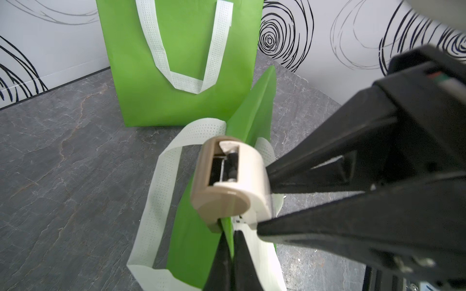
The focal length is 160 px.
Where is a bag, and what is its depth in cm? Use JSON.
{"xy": [188, 31], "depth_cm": 25.6}
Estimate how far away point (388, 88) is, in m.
0.073
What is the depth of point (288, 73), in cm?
57.8
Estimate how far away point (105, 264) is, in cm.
23.2
